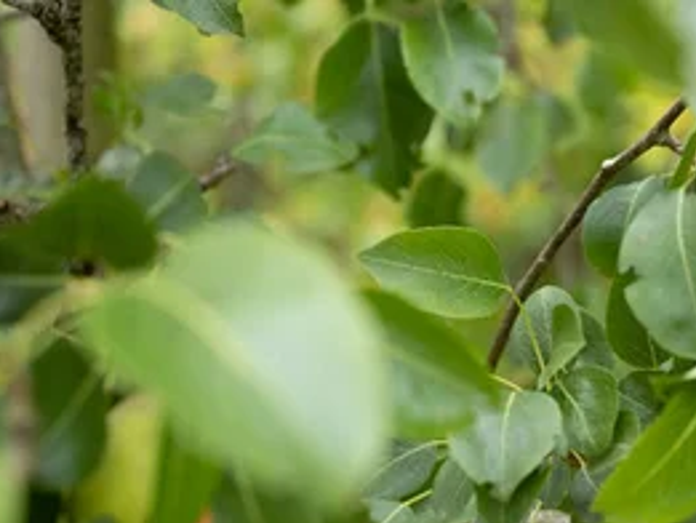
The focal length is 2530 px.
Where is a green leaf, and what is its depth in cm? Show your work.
Pixel: (254, 358)
Endpoints: (142, 278), (380, 452)
Apparent size = sqrt((380 - 142)^2 + (452 - 278)^2) = 295 px
Real size ≈ 6.6 cm
Distance from the camera = focal length * real size / apparent size = 2530 * 6.6 / 295 = 56.6 cm
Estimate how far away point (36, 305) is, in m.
0.655
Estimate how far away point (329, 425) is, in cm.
55.2
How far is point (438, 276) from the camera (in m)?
0.895
